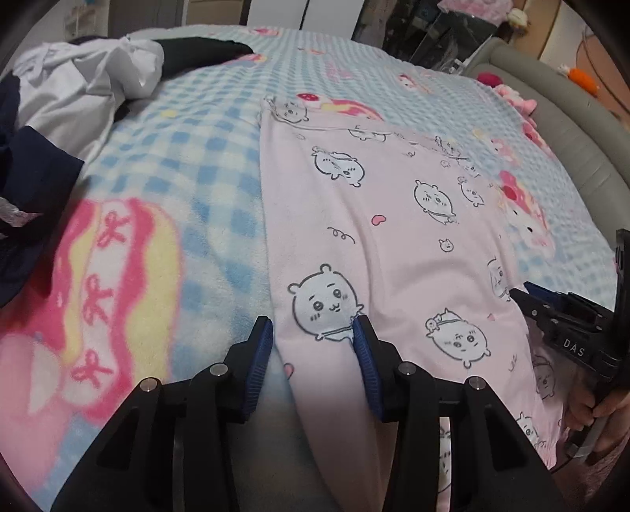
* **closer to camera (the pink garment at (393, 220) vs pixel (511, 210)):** the pink garment at (393, 220)
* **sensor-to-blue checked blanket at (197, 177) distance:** 13 centimetres
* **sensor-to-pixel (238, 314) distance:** 10 centimetres
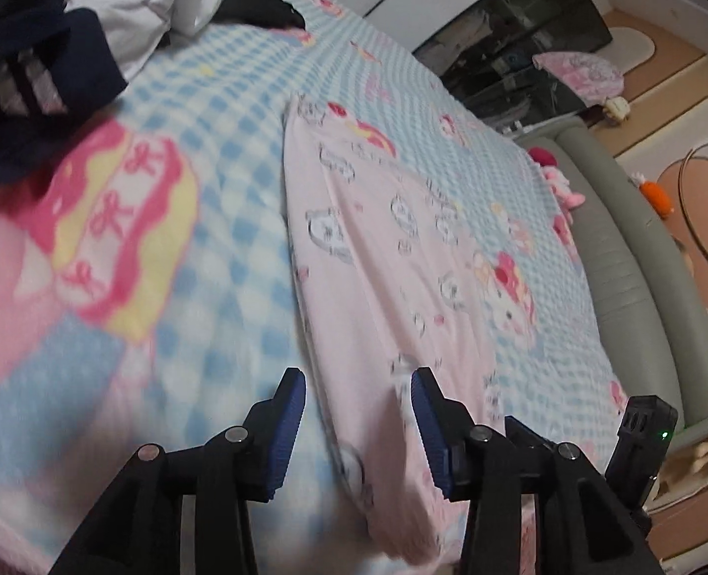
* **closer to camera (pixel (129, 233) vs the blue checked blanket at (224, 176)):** pixel (129, 233)
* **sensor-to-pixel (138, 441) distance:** 8 centimetres
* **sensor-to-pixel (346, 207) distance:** 23 centimetres
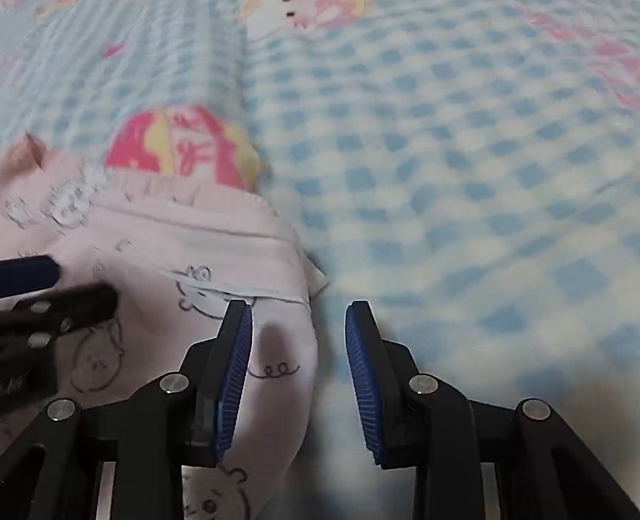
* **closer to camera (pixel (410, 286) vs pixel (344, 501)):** pixel (344, 501)
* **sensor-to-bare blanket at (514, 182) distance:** 17 centimetres
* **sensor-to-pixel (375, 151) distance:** 21 centimetres
